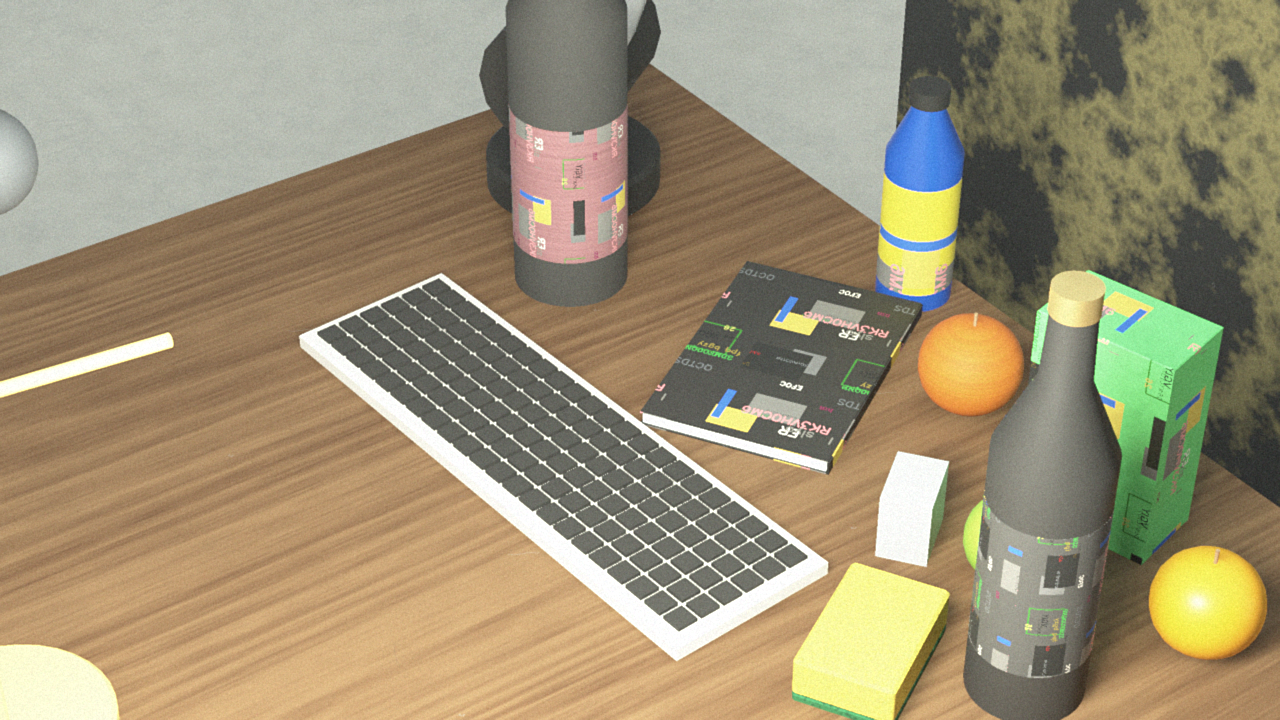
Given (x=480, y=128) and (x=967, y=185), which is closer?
(x=480, y=128)

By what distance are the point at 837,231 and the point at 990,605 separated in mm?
542

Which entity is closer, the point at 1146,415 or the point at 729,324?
the point at 1146,415

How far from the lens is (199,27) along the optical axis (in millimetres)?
3901

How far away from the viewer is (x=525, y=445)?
64.62 inches

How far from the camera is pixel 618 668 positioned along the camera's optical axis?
4.879 ft

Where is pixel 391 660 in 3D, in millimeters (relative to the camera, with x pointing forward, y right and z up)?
(1492, -157, -190)

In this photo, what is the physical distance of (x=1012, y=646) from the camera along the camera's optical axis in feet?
4.64

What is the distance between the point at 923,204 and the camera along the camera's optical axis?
1.74 m

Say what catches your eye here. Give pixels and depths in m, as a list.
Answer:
- book (783, 366): 1.725 m
- bottle (921, 199): 1.740 m

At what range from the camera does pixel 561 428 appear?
165.7 centimetres

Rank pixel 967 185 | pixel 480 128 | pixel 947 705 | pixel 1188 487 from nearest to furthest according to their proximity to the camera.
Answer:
1. pixel 947 705
2. pixel 1188 487
3. pixel 480 128
4. pixel 967 185

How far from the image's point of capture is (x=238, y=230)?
1889 millimetres

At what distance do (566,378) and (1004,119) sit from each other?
709 millimetres

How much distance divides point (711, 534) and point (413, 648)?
0.21m

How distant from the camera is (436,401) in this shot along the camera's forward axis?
1681 mm

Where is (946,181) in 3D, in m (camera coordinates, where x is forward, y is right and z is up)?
(1.735, 0.225, 0.131)

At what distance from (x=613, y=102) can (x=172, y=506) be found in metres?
0.43
